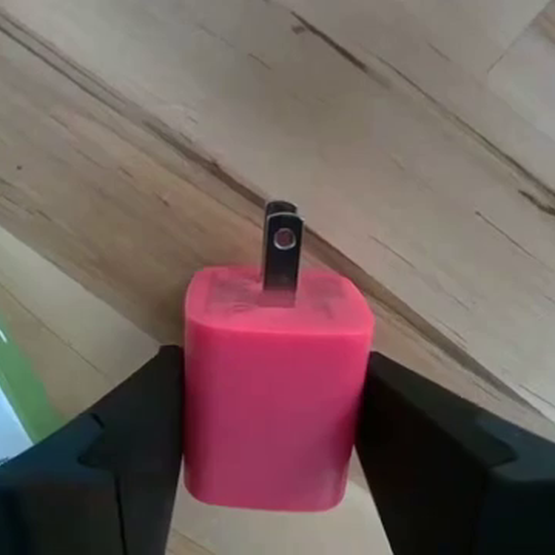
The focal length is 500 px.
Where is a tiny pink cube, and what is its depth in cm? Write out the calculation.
Position in the image: (273, 392)
Edges: (184, 356), (367, 356)
Apparent size = 367 − 184 = 183 px
Actual size ≈ 3.0 cm
Distance from the camera = focal length × actual size / apparent size = 500 × 3.0 / 183 = 8.2 cm
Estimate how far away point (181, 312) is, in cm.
11.4
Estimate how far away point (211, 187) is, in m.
0.104
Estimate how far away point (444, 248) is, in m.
0.103
